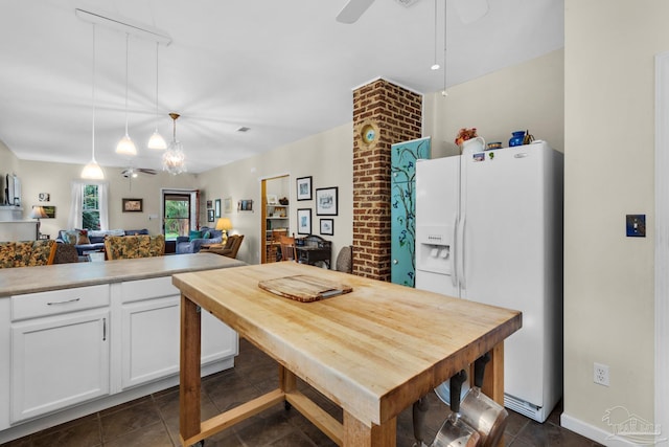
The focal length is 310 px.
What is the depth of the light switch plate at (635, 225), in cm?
159.4
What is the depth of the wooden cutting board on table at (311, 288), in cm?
128.0
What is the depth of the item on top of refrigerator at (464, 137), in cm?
246.9
